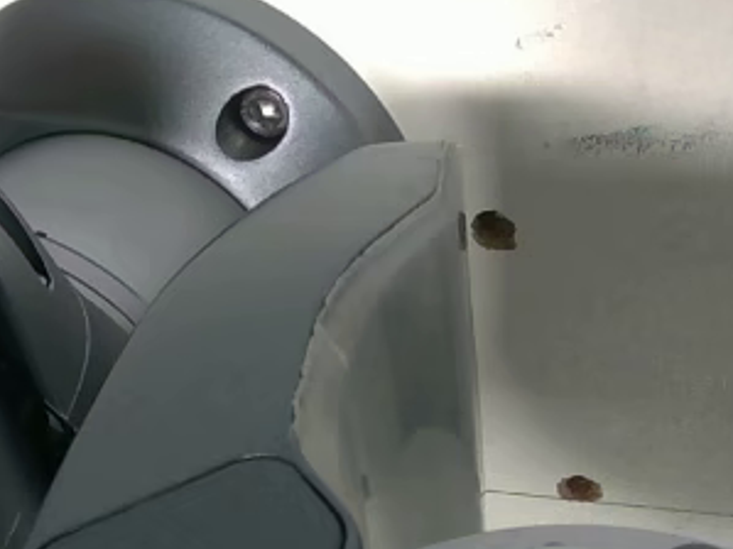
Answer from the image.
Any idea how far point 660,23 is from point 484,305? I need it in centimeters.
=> 6.9 cm
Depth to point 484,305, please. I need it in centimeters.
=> 19.5 cm
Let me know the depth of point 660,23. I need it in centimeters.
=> 15.1 cm
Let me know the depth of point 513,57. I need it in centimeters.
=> 16.2 cm
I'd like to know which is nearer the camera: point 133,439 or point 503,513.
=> Point 133,439
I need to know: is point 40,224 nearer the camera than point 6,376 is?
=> No
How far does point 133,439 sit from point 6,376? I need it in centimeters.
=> 4.5 cm
